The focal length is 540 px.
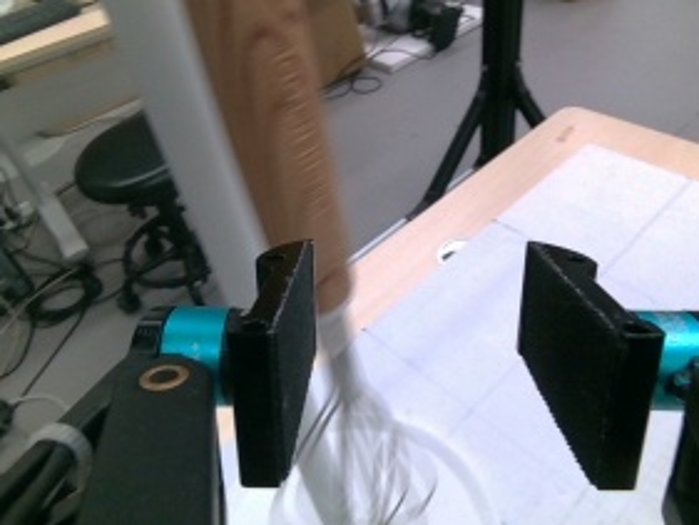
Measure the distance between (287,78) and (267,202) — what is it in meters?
0.04

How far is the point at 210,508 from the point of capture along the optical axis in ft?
0.16

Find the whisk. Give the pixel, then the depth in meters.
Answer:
(307, 225), 0.166 meters

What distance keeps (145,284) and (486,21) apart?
1122 millimetres

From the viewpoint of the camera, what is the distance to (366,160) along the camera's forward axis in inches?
73.66

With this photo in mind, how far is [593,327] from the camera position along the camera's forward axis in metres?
0.08

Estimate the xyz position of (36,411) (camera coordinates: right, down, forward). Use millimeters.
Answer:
(-740, 353, 1298)

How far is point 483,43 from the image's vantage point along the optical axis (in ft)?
4.74

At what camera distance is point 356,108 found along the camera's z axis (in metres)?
2.15

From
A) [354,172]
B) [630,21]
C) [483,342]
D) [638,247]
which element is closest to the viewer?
[483,342]

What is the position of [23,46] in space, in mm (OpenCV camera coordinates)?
(-761, -506, 1277)

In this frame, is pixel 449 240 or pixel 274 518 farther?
pixel 449 240

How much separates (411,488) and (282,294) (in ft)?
1.15

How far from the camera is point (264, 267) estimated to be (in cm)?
9.5

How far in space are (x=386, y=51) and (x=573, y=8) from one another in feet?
3.26

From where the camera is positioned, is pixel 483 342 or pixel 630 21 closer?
pixel 483 342

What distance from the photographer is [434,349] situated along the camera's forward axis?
0.49 metres

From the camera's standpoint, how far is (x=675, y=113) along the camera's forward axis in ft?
6.03
